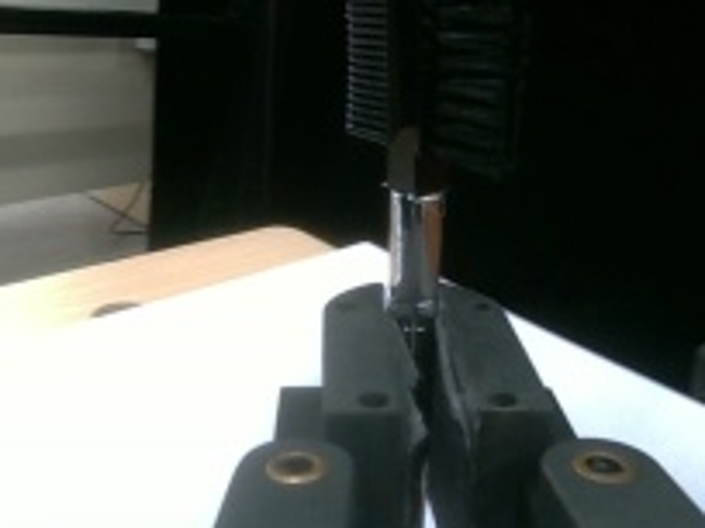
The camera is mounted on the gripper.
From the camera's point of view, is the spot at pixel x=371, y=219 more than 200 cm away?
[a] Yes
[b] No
[b] No
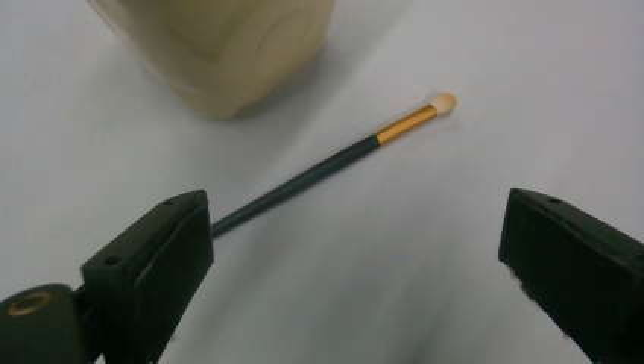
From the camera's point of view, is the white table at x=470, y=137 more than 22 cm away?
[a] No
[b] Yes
[a] No
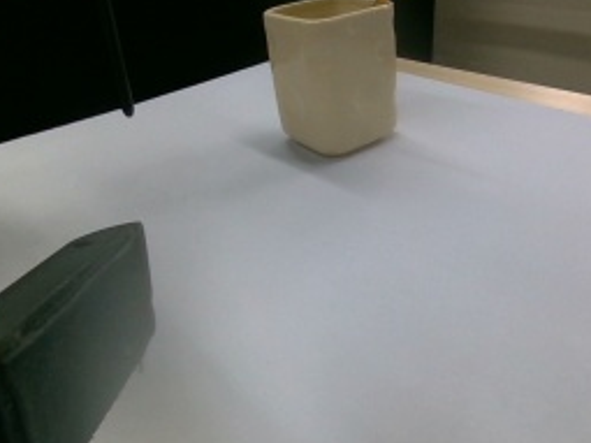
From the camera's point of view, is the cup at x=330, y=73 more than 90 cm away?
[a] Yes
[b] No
[b] No
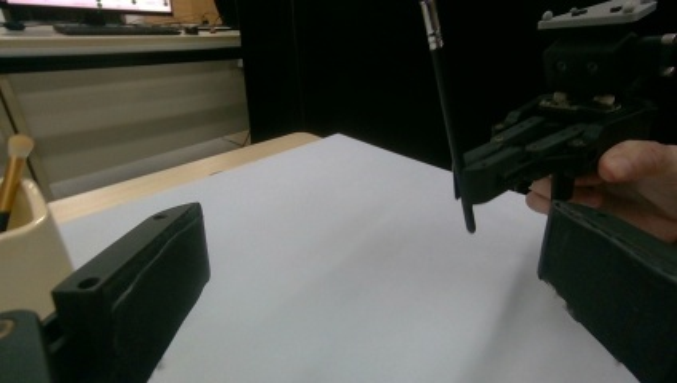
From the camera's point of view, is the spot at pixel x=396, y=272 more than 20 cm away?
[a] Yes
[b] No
[a] Yes
